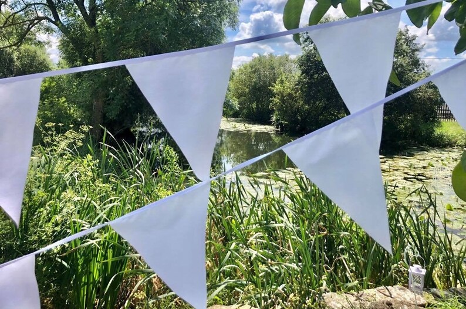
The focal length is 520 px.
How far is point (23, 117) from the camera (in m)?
2.213
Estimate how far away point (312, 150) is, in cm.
225.0
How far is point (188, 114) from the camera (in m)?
2.223
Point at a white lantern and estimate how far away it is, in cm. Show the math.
Position in the image: (416, 278)
Edge pixels: (416, 264), (416, 292)
Size in the image = 292 − 264 = 28 px
Physical size ≈ 14.0 cm
Distance = focal length × physical size ÷ size in the image = 520 × 14.0 ÷ 28 = 260.0 cm
